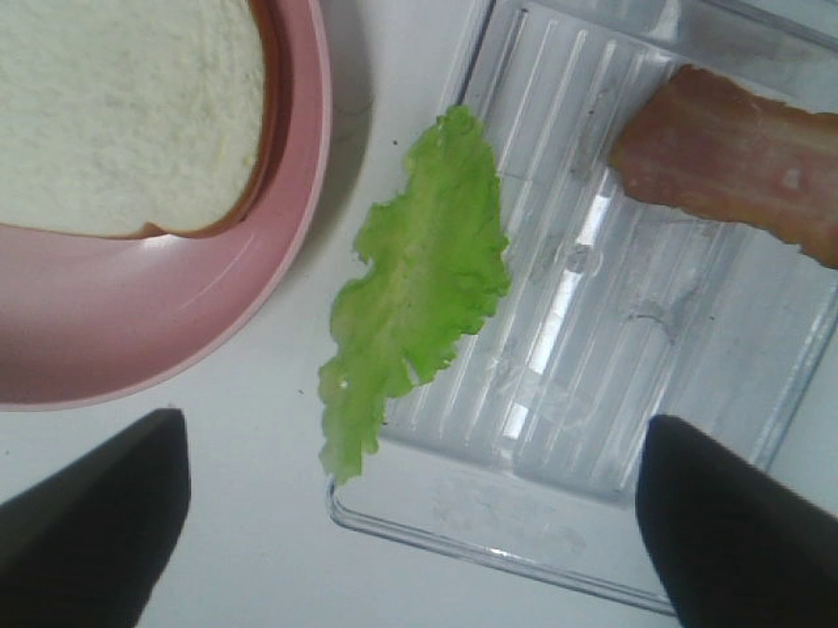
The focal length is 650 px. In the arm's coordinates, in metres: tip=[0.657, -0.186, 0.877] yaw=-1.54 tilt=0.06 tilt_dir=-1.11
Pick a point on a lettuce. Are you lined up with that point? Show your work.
Lettuce: pixel (432, 245)
Spot straight below the gripper: (403, 333)
Error right in the picture ≈ 0.011 m
Error up in the picture ≈ 0.017 m
Picture right, in the arm's axes = (cos(yaw), sin(yaw)) = (cos(-1.54), sin(-1.54)) = (0.031, -1.000)
Picture up, in the arm's axes = (-sin(yaw), cos(yaw)) = (1.000, 0.031)
Move = error right · picture right + error up · picture up = 0.011 · (0.031, -1.000) + 0.017 · (1.000, 0.031) = (0.017, -0.010) m
Target = tip + move = (0.657, -0.186) + (0.017, -0.010) = (0.674, -0.196) m
Distance to move = √(0.017² + (-0.010)²) = 0.01972 m
Lined up (within 0.02 m)? 0.01972 < 0.02, so yes
